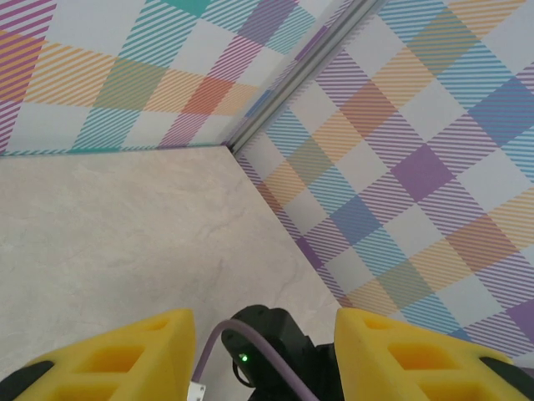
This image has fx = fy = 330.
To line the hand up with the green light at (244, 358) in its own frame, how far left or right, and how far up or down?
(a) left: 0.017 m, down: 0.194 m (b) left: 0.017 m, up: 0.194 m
(a)
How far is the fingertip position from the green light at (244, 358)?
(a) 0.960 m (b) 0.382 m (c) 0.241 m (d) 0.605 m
(c)
